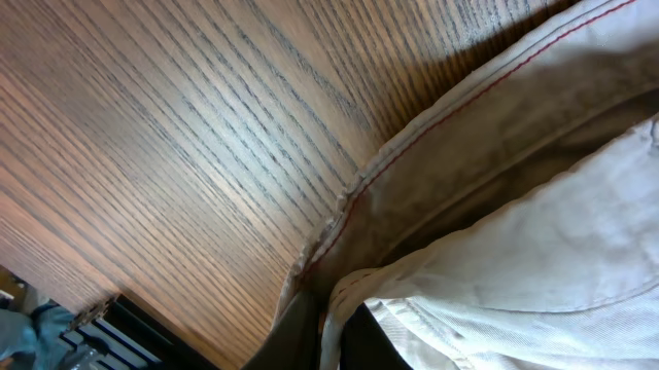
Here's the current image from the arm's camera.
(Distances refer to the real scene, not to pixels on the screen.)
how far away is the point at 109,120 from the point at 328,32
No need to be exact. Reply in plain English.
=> ~11 cm
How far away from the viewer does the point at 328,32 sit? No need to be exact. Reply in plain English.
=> The point at 328,32 sits about 12 cm away.
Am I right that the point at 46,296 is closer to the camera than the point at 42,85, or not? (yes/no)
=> no
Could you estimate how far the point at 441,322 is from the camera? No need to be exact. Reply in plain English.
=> About 15 cm from the camera.
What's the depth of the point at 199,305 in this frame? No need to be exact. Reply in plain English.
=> Its depth is about 22 cm.
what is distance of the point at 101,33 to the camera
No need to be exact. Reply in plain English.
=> Close to 13 cm.
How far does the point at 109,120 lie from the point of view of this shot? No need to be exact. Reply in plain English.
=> About 15 cm from the camera.
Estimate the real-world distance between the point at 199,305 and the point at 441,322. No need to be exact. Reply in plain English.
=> They're about 16 cm apart.
